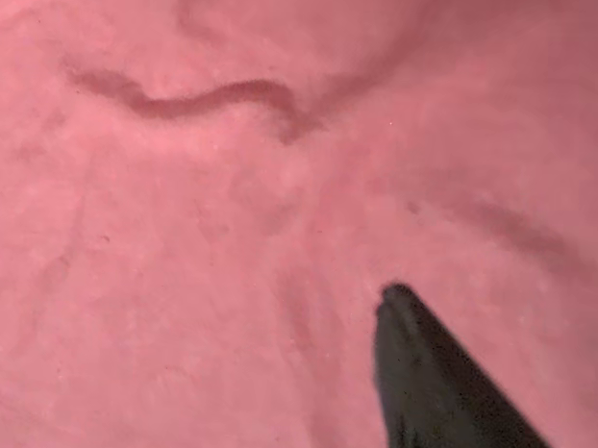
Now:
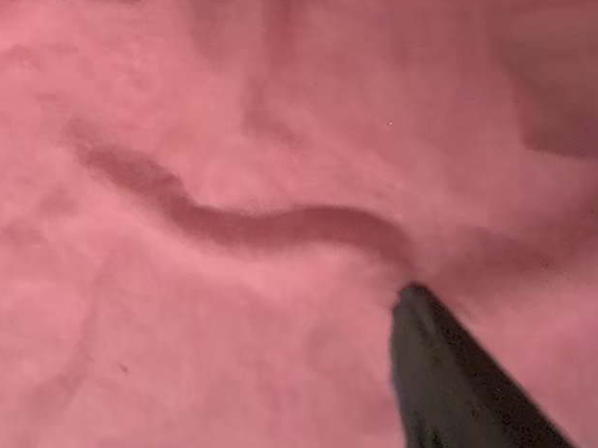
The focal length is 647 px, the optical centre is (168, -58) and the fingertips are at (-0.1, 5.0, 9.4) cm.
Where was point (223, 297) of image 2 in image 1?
[172, 165]
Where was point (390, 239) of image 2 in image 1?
[279, 94]
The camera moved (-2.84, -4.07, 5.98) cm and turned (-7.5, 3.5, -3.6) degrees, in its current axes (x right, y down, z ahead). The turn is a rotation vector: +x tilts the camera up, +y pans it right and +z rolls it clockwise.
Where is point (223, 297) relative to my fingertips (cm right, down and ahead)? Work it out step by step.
Same point in image 1: (172, 165)
Lens distortion: small
Corrected for the turn = (172, 165) rotated by (7.5, -3.5, 3.6) degrees = (122, 73)
Parallax in y = 73 − 297 = -224 px
Pixels from centre = 73 − (-58) = 131 px
Depth = (focal length × move down − pixels from centre × move ahead) ÷ parallax = (647 × (-4.07) − 131 × 5.98) ÷ (-224) = (-2633.29 − 783.38) ÷ (-224) = -3416.67 ÷ (-224) = 15.3 cm
Right of the camera ≈ 1.3 cm
Down from the camera ≈ 7.9 cm
Offset = (right, down, depth) − fingertips = (1.3, 7.9, 15.3) − (-0.1, 5.0, 9.4) = (1.4, 2.9, 5.9) cm
Between the fingers? no
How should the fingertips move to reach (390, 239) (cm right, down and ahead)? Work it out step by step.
Same point in image 1: (279, 94)
Lens distortion: small
Corrected for the turn = (279, 94) rotated by (7.5, -3.5, 3.6) degrees = (230, 11)
Parallax in y = 11 − 239 = -228 px
Pixels from centre = 11 − (-58) = 69 px
Depth = (focal length × move down − pixels from centre × move ahead) ÷ parallax = (647 × (-4.07) − 69 × 5.98) ÷ (-228) = (-2633.29 − 412.62) ÷ (-228) = -3045.91 ÷ (-228) = 13.4 cm
Right of the camera ≈ 4.6 cm
Down from the camera ≈ 5.7 cm
Offset = (right, down, depth) − fingertips = (4.6, 5.7, 13.4) − (-0.1, 5.0, 9.4) = (4.7, 0.7, 4.0) cm
Between the fingers? no
